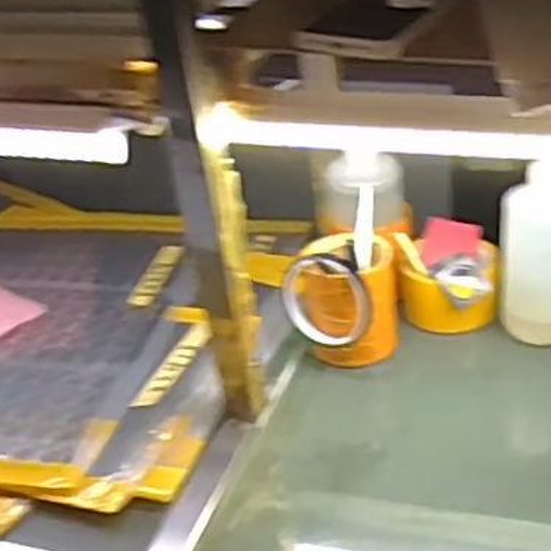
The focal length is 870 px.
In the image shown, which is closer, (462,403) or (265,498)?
(265,498)

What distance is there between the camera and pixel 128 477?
70.0 centimetres

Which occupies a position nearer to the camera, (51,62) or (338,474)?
(338,474)

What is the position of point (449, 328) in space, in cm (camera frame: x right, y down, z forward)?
(16.8, 5.1, 82.6)

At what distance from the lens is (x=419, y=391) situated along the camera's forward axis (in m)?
0.808

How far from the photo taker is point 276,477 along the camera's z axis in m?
0.704

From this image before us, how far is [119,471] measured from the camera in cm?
70.8

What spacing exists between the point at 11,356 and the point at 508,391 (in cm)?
48.1

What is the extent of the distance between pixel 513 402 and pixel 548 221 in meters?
0.169

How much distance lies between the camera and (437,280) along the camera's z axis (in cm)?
79.9

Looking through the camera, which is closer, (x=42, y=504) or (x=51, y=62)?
(x=42, y=504)

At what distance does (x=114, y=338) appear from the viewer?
0.864 m

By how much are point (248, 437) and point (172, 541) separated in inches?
4.64

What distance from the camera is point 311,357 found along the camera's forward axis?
82.0 centimetres

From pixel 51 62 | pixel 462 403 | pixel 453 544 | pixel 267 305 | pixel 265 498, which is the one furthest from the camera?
pixel 51 62

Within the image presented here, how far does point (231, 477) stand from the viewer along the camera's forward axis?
0.704 metres

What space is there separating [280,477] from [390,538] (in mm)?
110

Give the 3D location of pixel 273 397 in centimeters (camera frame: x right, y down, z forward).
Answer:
(-0.2, 11.2, 78.2)

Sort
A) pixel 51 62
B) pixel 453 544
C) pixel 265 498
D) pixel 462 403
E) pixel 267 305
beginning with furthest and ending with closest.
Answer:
pixel 51 62
pixel 267 305
pixel 462 403
pixel 265 498
pixel 453 544

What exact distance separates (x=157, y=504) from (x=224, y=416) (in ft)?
0.337

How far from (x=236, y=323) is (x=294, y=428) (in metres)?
0.117

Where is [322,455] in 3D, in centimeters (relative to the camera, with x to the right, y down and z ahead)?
(3.9, 15.2, 72.0)

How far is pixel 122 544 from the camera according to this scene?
2.186ft
